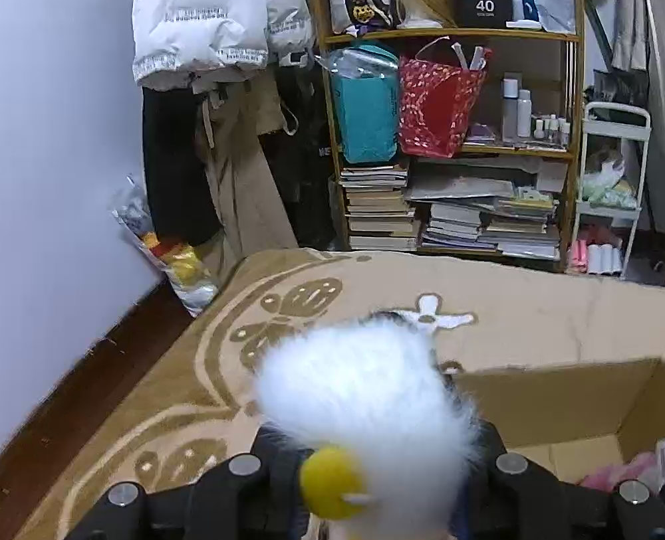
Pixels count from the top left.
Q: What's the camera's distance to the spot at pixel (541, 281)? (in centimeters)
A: 51.6 cm.
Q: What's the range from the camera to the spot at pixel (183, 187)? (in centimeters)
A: 105.9 cm.
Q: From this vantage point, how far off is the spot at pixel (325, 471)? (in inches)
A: 3.1 in.
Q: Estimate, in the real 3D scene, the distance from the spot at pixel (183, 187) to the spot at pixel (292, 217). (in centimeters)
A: 35.5 cm.
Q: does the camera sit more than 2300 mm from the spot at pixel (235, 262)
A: No.
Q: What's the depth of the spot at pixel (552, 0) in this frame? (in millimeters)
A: 750 mm.
